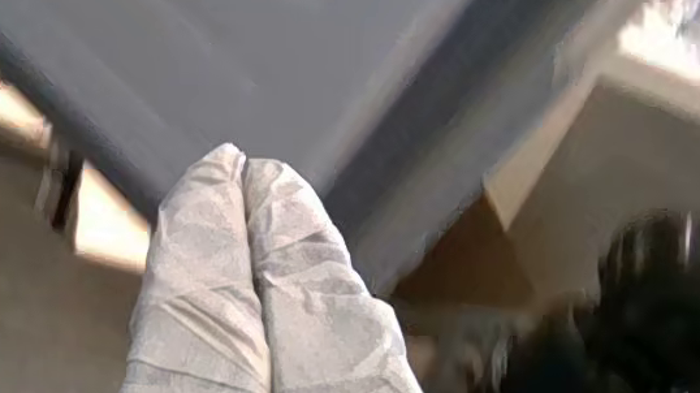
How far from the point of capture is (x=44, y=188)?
5.258 ft

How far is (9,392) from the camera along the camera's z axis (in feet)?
4.118

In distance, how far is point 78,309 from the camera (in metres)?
1.438

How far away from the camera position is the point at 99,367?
1371mm
